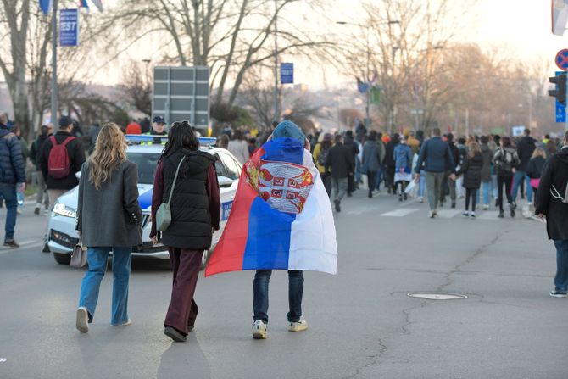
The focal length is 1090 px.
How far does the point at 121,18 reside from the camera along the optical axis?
43.0 m

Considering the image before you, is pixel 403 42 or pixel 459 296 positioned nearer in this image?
pixel 459 296

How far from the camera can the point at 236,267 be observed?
26.7 ft

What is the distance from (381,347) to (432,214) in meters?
15.1

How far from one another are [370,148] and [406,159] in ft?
6.50

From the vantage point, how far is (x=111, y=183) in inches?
336

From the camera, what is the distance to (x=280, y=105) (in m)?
76.2

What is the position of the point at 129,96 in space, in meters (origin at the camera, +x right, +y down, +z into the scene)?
(-8.34, -5.03, 59.00)

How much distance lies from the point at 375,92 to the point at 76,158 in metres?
44.3

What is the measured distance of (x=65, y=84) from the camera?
42.4 m

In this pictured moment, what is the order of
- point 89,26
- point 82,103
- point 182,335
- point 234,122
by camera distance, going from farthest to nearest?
point 234,122 > point 82,103 > point 89,26 > point 182,335

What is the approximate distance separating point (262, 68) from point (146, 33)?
5.85 metres

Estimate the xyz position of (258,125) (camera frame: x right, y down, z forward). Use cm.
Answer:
(-181, -451, 7662)

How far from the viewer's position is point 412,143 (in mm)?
31594

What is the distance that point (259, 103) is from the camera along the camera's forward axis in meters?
75.6

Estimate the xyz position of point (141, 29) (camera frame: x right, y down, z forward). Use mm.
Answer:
(-5694, -6387, 43625)

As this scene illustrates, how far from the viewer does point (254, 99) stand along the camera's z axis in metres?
75.9

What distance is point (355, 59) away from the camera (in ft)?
142

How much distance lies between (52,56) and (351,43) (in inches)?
660

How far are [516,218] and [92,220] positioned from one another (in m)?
16.4

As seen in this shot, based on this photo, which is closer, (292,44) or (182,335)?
(182,335)

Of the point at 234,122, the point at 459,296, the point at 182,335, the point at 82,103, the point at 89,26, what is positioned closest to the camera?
the point at 182,335

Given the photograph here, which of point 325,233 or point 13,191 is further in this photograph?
point 13,191
